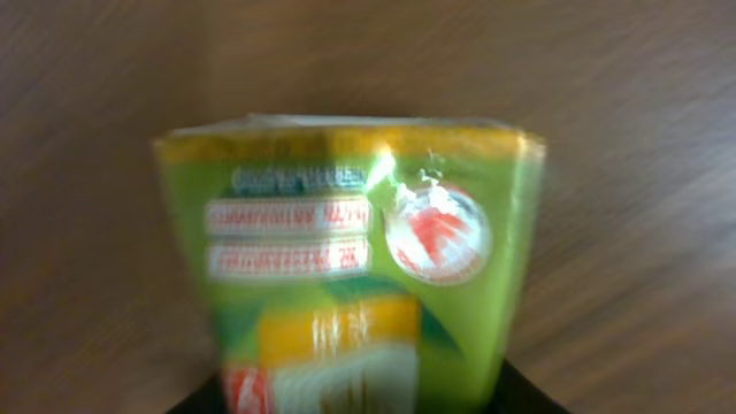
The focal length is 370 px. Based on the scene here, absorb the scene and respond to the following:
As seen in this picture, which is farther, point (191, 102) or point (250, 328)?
point (191, 102)

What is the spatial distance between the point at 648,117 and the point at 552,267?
4.7 centimetres

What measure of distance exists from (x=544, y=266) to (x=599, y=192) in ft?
0.08

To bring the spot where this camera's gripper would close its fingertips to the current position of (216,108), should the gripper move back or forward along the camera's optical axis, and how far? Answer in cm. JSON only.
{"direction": "forward", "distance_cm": 1.9}

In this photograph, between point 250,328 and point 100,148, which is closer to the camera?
point 250,328

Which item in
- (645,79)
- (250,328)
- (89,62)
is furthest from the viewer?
(89,62)

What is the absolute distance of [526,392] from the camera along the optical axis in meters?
0.06

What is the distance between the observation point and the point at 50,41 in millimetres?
119

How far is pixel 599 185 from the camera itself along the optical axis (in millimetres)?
102

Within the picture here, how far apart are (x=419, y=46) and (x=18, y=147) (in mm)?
136

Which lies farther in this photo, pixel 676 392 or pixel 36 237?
pixel 36 237

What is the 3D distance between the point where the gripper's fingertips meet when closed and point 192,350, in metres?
0.07

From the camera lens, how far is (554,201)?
10.4 cm

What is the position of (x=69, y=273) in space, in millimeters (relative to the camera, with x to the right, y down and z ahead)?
(-104, 22, 128)

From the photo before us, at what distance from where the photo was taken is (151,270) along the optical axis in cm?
12.3

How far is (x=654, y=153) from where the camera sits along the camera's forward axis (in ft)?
0.33

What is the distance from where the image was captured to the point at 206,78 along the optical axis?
0.11 m

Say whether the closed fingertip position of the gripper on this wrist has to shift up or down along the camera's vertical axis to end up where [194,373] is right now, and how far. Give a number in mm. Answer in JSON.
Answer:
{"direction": "down", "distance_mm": 22}

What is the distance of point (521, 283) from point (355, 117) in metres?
0.07

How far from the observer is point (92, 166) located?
0.12 m

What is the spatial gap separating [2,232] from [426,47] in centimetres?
15.6

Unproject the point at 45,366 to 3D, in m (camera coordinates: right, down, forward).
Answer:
(-0.117, 0.057, 0.133)

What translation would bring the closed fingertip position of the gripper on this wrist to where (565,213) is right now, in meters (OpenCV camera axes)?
(0.056, -0.032, 0.009)

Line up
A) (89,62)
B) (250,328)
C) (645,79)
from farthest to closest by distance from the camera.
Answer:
(89,62) → (645,79) → (250,328)

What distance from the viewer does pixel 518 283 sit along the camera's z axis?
4.25 inches

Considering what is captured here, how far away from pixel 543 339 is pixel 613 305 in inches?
0.86

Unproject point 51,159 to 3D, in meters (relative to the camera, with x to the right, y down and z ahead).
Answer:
(-0.107, -0.016, 0.124)
